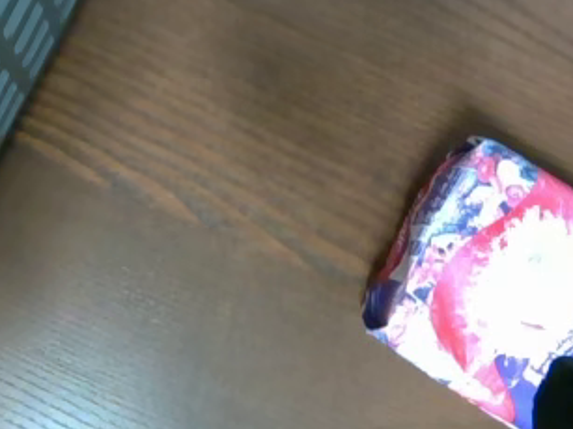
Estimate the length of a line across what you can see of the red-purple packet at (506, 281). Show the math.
Actual span ≈ 13.0 cm
Edge pixels: (445, 384), (565, 185)
Span in the image = sqrt((565 - 445)^2 + (384 - 185)^2) = 232 px
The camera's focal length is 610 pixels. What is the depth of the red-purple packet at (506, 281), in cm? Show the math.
Distance from the camera = focal length * actual span / span in the image = 610 * 13.0 / 232 = 34.2 cm
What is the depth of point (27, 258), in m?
0.37
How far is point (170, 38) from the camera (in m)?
0.40
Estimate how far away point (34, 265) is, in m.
0.37
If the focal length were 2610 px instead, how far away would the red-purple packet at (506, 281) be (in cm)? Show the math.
Distance from the camera = focal length * actual span / span in the image = 2610 * 13.0 / 232 = 146.2 cm
